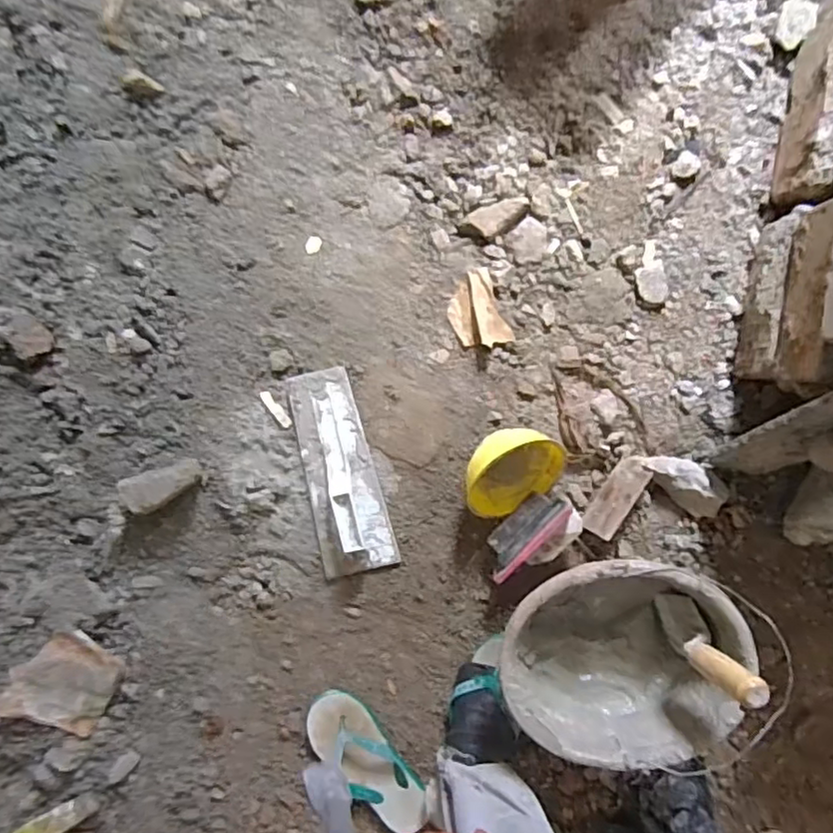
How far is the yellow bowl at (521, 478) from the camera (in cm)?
87.1
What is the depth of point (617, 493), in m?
0.90
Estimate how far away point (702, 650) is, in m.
0.73
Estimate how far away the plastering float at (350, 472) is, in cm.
90.6
